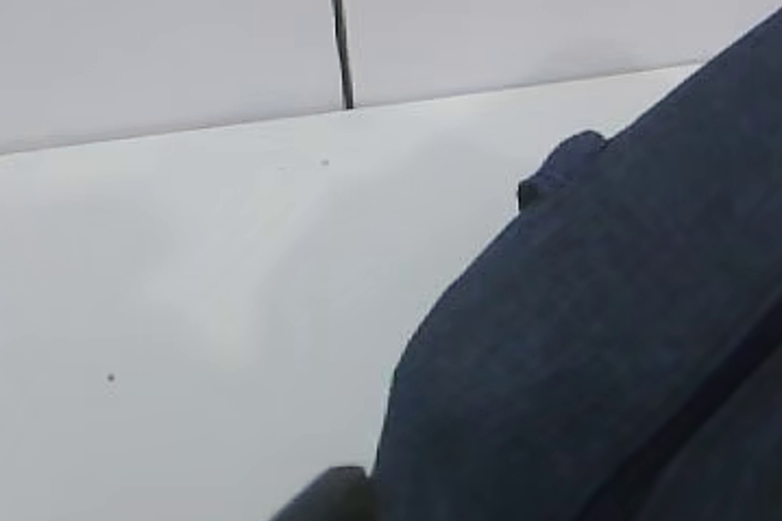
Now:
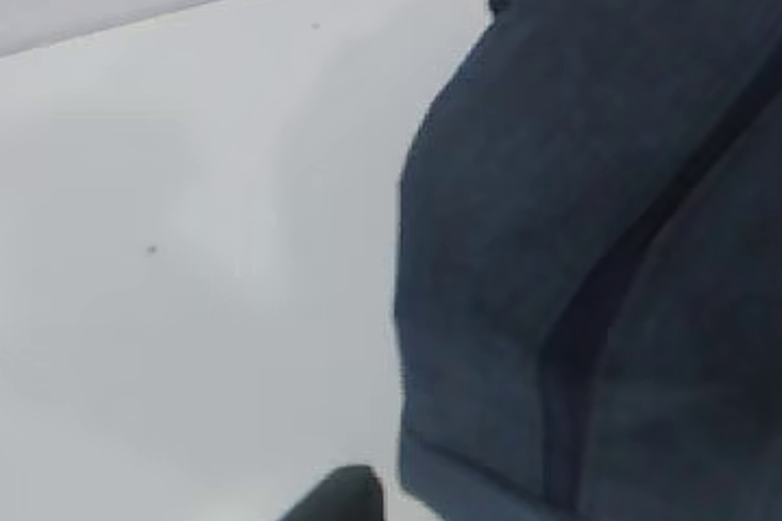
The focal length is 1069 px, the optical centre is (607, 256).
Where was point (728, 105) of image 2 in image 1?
[755, 331]
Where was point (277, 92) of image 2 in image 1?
[274, 224]
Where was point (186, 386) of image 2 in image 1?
out of view
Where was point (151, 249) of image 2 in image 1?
[112, 374]
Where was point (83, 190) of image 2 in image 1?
[53, 303]
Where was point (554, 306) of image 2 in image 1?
out of view
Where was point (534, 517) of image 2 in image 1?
out of view
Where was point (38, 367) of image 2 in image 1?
out of view
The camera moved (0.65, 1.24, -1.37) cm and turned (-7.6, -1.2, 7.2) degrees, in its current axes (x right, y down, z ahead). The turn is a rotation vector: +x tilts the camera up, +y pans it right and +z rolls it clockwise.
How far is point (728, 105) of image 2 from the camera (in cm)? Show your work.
Match in image 1: (755, 331)
Lens distortion: small
Corrected for the turn = (755, 331) rotated by (7.6, 1.2, -7.2) degrees = (777, 169)
Parallax in y = 169 - 105 = 64 px
Pixels from centre = 169 - 256 = -87 px
Depth = (focal length × move down - pixels from centre × move ahead) / parallax = (1069 × 1.24 - (-87) × (-1.37)) / 64 = (1325.56 - 119.19) / 64 = 1206.37 / 64 = 18.8 cm
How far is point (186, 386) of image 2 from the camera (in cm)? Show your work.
Match in image 1: out of view, so can't triangulate
Estimated depth ≈ 33.1 cm
